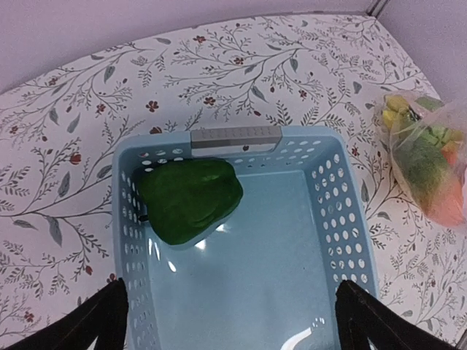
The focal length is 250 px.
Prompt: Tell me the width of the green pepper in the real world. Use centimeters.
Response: 9 cm

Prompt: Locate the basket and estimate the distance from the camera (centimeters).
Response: (233, 137), 20 cm

